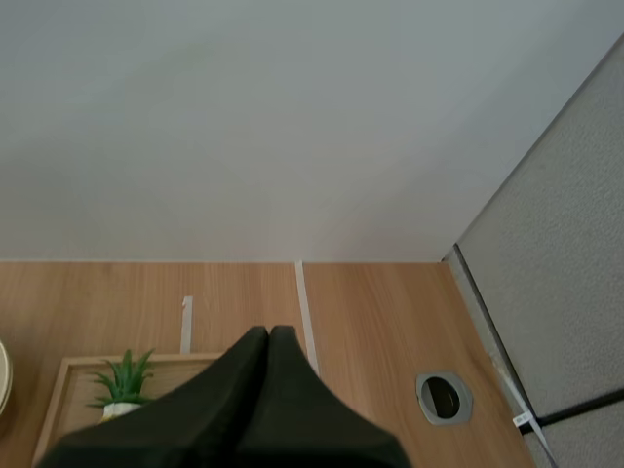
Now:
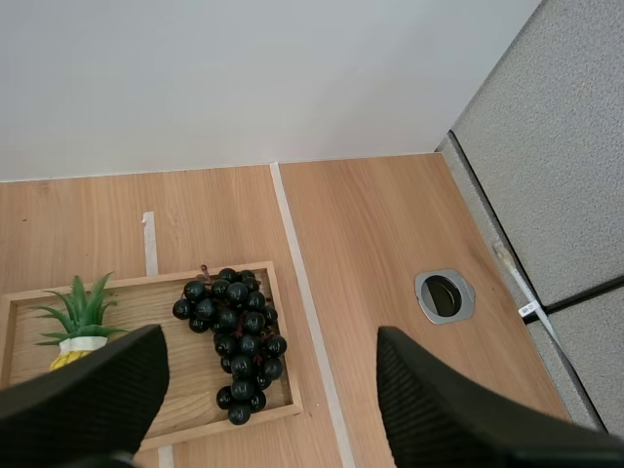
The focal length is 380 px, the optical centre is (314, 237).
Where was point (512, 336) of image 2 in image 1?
[508, 446]
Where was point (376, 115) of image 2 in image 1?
[389, 230]
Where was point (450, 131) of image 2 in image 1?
[456, 244]
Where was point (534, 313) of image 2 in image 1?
[528, 424]
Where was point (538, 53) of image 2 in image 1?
[524, 194]
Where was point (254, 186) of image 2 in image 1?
[280, 281]
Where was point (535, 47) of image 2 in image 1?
[521, 189]
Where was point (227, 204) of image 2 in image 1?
[255, 295]
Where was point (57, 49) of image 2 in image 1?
[147, 174]
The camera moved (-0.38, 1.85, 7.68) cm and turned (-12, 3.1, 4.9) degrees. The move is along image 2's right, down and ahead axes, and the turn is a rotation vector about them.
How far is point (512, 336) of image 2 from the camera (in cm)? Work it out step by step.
Match in image 1: (508, 446)
Lens distortion: small
Corrected for the turn = (508, 446) rotated by (12, -3.1, -4.9) degrees = (481, 334)
Shift in x = 481 - 512 = -31 px
Pixels from centre = 481 - 314 = 167 px
Depth = (focal length * move right - pixels from centre * move ahead) / shift = (380 * (-0.38) - 167 * 7.68) / (-31) = (-144.4 - 1282.56) / (-31) = -1426.96 / (-31) = 46.0 cm
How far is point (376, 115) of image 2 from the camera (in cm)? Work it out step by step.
Match in image 1: (389, 230)
Lens distortion: small
Corrected for the turn = (389, 230) rotated by (12, -3.1, -4.9) degrees = (365, 144)
Shift in y = 144 - 115 = 29 px
Pixels from centre = 144 - 237 = -93 px
Depth = (focal length * move down - pixels from centre * move ahead) / shift = (380 * 1.85 - (-93) * 7.68) / 29 = (703 - (-714.24)) / 29 = 1417.24 / 29 = 48.9 cm
